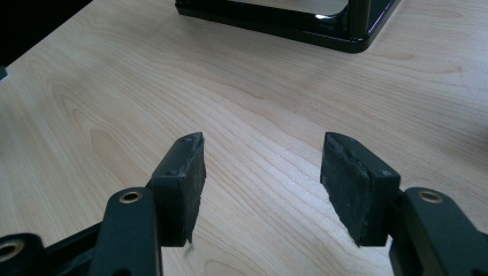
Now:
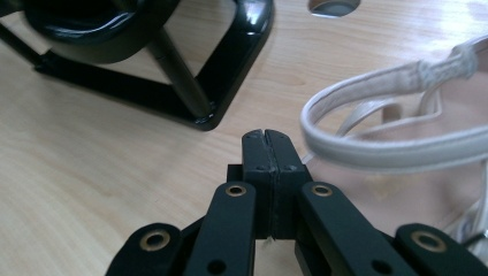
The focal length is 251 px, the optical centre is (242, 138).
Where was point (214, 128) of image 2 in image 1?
[364, 50]
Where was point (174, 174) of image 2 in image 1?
[325, 84]
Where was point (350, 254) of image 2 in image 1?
on the gripper
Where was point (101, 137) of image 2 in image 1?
[246, 56]
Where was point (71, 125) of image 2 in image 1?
[215, 48]
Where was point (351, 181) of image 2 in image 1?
out of view
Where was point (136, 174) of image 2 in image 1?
[286, 83]
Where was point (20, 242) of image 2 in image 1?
[182, 127]
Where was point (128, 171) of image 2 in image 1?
[278, 81]
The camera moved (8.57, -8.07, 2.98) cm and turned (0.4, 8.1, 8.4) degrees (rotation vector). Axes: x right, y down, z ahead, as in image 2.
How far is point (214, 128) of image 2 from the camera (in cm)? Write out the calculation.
In image 1: (364, 50)
Lens distortion: small
With the camera's turn undone = (364, 50) rotated by (-0.4, -8.1, -8.4) degrees = (310, 43)
Shift in x = 310 - 214 = 96 px
Pixels from centre = 310 - 242 = 68 px
Depth = (focal length * move right - pixels from centre * move ahead) / shift = (251 * 8.57 - 68 * 2.98) / 96 = (2151.07 - 202.64) / 96 = 1948.43 / 96 = 20.3 cm
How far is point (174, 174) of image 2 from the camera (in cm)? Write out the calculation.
In image 1: (325, 84)
Lens distortion: small
With the camera's turn undone = (325, 84) rotated by (-0.4, -8.1, -8.4) degrees = (279, 79)
Shift in x = 279 - 174 = 105 px
Pixels from centre = 279 - 242 = 37 px
Depth = (focal length * move right - pixels from centre * move ahead) / shift = (251 * 8.57 - 37 * 2.98) / 105 = (2151.07 - 110.26) / 105 = 2040.81 / 105 = 19.4 cm
